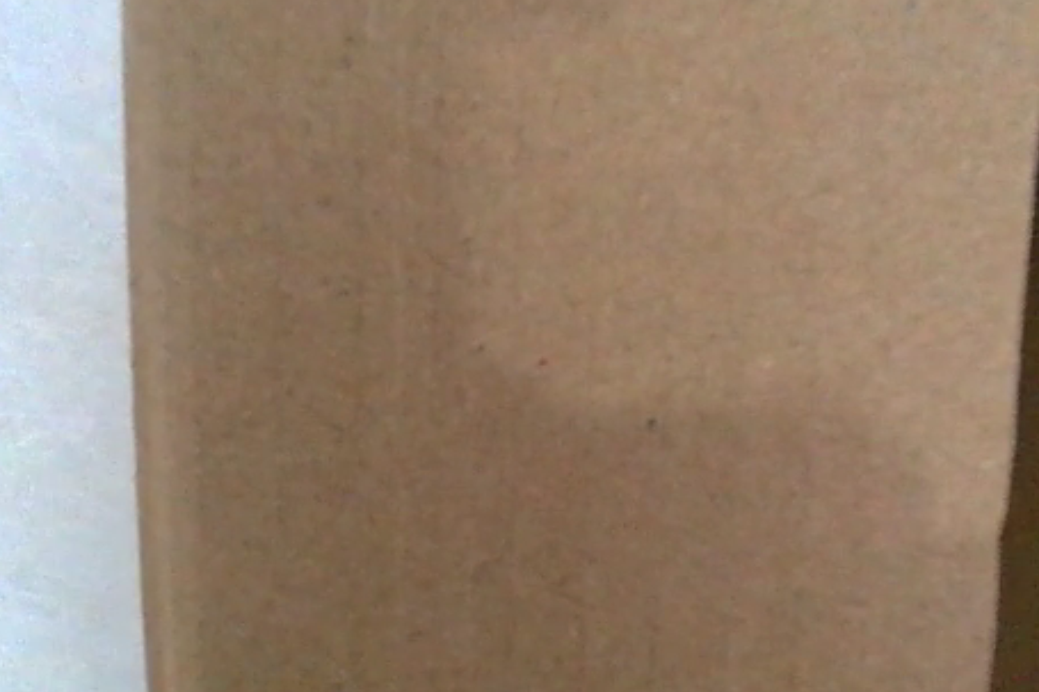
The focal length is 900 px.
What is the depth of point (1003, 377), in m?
0.049
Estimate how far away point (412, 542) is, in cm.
4.9
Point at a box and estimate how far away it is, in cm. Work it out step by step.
Pixel: (588, 499)
Edge pixels: (140, 475), (1008, 475)
Size in the image = 1008 - 140 = 868 px
Physical size ≈ 4.8 cm
Distance from the camera = focal length × physical size / size in the image = 900 × 4.8 / 868 = 5.0 cm
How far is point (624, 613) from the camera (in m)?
0.050
